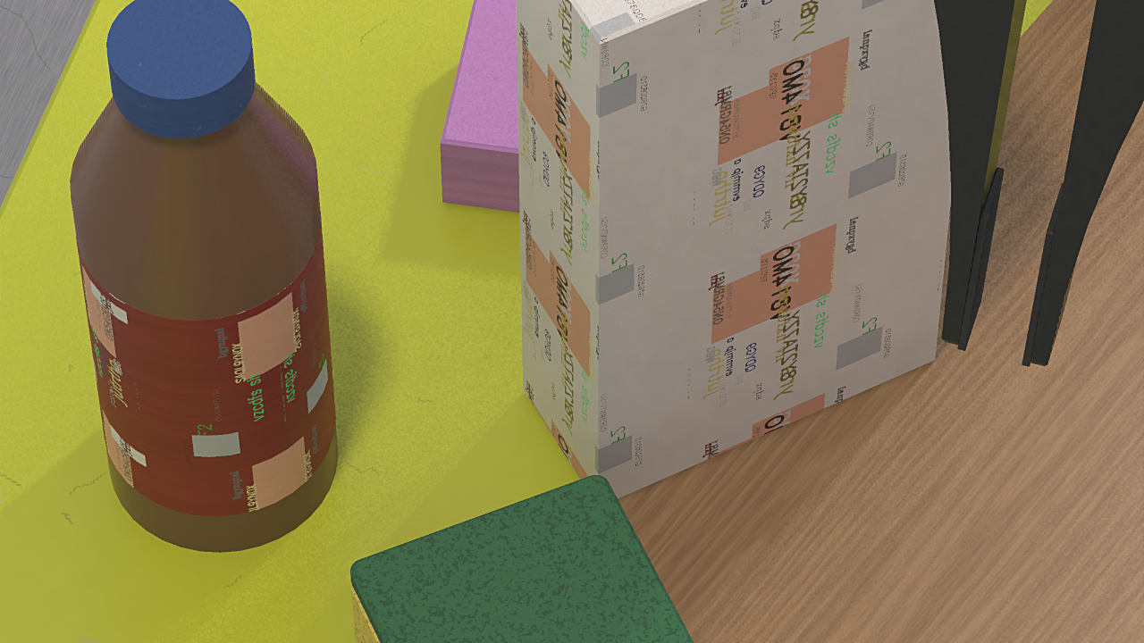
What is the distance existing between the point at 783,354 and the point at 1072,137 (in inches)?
14.83

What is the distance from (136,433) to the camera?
3.552 feet

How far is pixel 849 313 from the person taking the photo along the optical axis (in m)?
1.107

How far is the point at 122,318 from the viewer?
104.7cm

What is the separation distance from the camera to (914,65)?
1043 millimetres

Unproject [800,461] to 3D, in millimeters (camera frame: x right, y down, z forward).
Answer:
(53, 32, 1126)

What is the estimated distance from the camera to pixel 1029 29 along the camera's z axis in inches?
47.29

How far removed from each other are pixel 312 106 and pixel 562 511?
154 mm

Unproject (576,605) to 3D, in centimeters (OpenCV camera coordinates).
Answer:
(0.1, 6.2, 106.8)

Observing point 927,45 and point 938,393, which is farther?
point 938,393

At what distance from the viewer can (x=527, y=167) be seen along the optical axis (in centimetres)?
106.2

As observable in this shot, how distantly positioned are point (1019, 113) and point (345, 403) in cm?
18.3

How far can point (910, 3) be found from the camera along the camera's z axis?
3.362ft

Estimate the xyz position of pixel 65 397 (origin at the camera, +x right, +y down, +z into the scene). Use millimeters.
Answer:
(-118, 18, 1137)

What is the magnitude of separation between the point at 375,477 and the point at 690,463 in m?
0.073

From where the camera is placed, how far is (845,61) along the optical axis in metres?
1.029

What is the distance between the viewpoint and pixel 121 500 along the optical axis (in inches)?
44.02

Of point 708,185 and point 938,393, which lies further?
point 938,393

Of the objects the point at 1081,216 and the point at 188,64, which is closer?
the point at 1081,216

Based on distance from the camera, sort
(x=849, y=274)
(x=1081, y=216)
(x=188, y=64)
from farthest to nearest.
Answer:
(x=849, y=274)
(x=188, y=64)
(x=1081, y=216)

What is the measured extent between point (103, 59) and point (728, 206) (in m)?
0.213

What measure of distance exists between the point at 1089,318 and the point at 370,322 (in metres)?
0.170

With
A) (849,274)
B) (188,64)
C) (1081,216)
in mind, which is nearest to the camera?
(1081,216)
